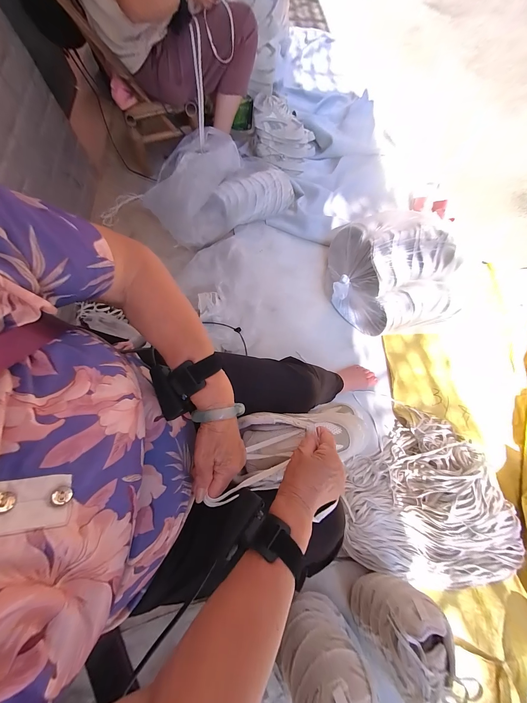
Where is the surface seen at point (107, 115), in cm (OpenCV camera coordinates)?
(-70.3, -106.7, 112.7)

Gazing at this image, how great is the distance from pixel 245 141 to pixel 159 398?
4.736 ft

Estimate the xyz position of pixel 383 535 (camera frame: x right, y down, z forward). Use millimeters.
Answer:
(325, 497, 674)

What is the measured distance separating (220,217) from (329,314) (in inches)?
21.75

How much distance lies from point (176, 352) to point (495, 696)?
3.680 ft

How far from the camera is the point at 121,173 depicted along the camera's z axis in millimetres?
1155

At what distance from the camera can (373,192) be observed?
114.3cm

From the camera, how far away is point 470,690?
44.2cm

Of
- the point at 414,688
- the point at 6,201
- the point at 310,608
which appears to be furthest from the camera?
the point at 310,608

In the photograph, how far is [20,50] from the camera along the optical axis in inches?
28.92

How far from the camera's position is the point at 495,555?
2.112ft

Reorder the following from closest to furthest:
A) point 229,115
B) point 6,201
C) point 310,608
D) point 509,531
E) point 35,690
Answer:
point 35,690
point 6,201
point 310,608
point 509,531
point 229,115

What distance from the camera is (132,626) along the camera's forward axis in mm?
621

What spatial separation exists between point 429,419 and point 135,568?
33.82 inches

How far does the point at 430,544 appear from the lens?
2.180 feet

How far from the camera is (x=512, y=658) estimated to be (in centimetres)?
65.5

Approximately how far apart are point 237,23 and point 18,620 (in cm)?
134.0

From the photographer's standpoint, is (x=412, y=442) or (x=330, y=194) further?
(x=330, y=194)

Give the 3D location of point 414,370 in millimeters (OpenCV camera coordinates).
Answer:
(535, 67, 887)

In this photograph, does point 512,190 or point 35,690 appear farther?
point 512,190

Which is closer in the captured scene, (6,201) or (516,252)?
(6,201)

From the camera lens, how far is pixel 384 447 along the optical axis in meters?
0.786

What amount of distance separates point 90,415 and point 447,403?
101.4 centimetres
